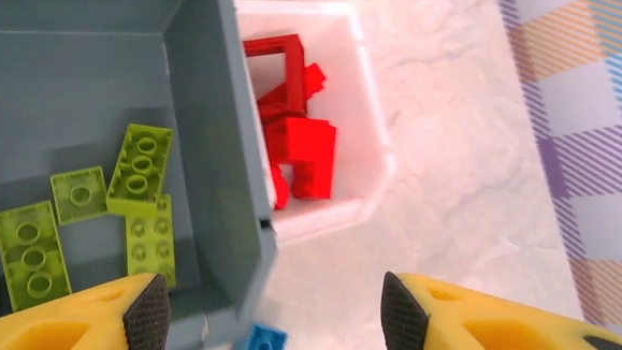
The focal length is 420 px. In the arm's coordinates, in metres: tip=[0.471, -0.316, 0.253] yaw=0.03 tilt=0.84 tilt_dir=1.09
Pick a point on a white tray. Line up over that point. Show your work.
White tray: at (370, 107)
Where the gripper would land: (113, 263)
Error right in the image ~ 0.174 m
Error up in the image ~ 0.118 m
Image right, in the arm's axes = (cos(yaw), sin(yaw)) = (cos(0.03), sin(0.03)) = (1.000, 0.030)
Image up, in the arm's axes = (-sin(yaw), cos(yaw)) = (-0.030, 1.000)
Move = error right * image right + error up * image up = 0.174 * (1.000, 0.030) + 0.118 * (-0.030, 1.000) = (0.170, 0.123) m
Goal = tip + move = (0.471, -0.316) + (0.170, 0.123) = (0.641, -0.193) m
Distance to move = sqrt(0.170**2 + 0.123**2) = 0.210 m
Lined up already (within 0.02 m)? 0.210 >= 0.02, so no
